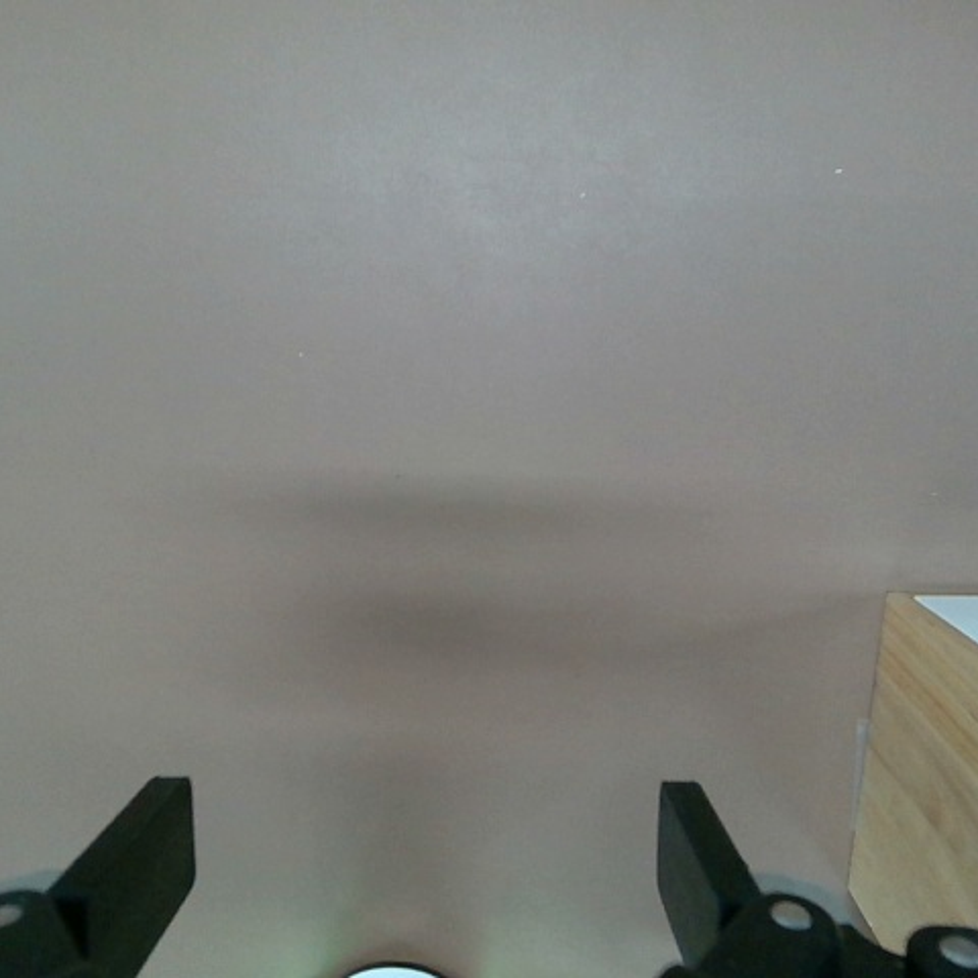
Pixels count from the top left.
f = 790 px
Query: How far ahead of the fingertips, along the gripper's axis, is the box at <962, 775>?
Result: 0.296 m
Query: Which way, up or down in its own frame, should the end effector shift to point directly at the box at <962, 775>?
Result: down
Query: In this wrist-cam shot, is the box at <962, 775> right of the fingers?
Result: yep
